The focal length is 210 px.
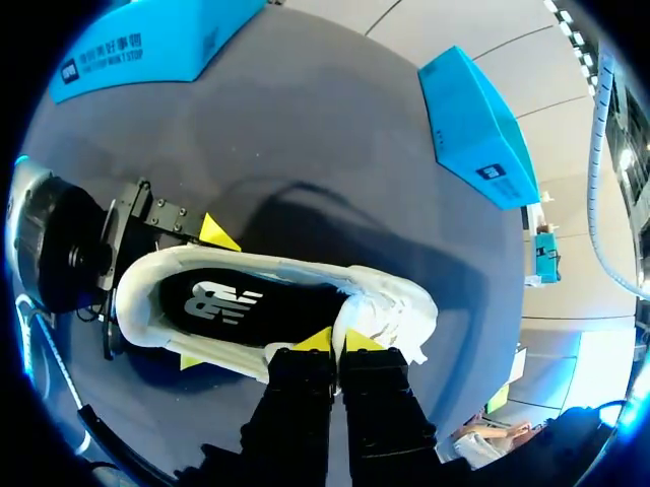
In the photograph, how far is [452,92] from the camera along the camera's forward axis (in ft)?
0.96

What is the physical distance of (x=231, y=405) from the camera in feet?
0.52

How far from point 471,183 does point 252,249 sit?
17.65 inches

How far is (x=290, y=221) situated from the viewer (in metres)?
0.21

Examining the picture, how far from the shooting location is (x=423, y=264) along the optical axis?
0.979 feet

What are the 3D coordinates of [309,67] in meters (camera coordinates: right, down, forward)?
(-0.046, -0.276, 0.234)

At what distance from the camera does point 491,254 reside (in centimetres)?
43.1

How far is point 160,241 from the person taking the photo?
147 millimetres

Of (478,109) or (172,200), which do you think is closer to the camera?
(172,200)

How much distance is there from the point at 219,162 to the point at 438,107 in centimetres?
41.1

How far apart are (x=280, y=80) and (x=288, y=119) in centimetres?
7.3

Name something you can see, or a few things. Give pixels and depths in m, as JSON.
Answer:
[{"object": "insole", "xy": [225, 302], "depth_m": 0.142}]

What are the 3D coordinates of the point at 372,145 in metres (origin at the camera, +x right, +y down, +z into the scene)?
(0.045, -0.145, 0.272)

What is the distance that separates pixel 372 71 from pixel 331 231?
0.33m

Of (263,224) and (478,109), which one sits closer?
(263,224)

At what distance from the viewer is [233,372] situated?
16.8cm

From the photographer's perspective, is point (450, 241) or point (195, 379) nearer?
point (195, 379)

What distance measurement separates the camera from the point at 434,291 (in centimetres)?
30.8
